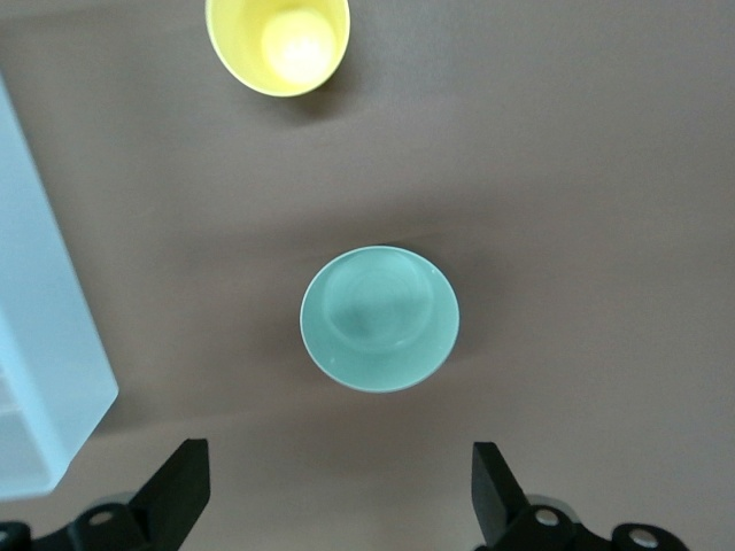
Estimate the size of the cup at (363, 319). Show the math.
True size ≈ 12.3 cm
Edge pixels: (300, 319), (458, 319)
Apparent size = 458 - 300 = 158 px
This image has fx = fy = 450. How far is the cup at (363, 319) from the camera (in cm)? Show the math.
Distance = focal length · true size / apparent size = 450 · 12.3 / 158 = 35.0 cm
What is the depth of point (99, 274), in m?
0.364
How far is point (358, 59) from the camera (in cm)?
31.7
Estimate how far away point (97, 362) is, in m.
0.374
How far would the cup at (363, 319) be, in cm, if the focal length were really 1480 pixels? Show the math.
Distance = focal length · true size / apparent size = 1480 · 12.3 / 158 = 115.2 cm
